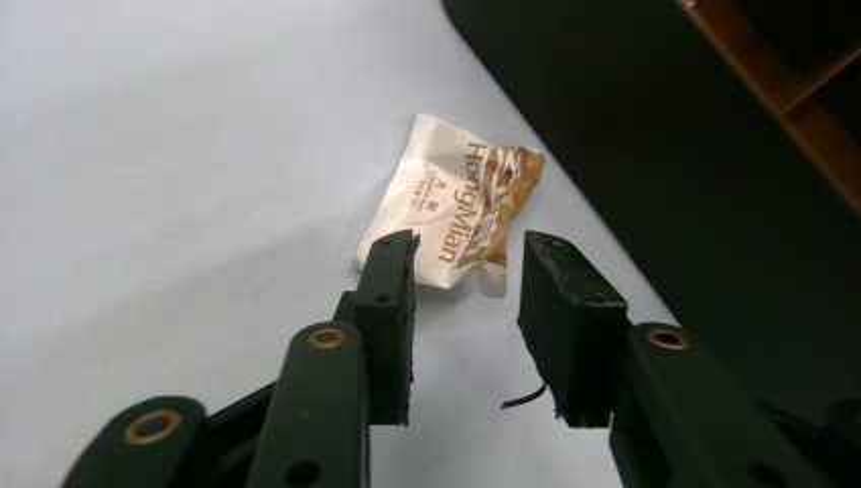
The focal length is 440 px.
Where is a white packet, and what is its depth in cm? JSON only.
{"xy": [461, 186], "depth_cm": 12.9}
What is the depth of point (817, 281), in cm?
10.0
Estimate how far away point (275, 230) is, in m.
0.124
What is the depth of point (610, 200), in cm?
13.9
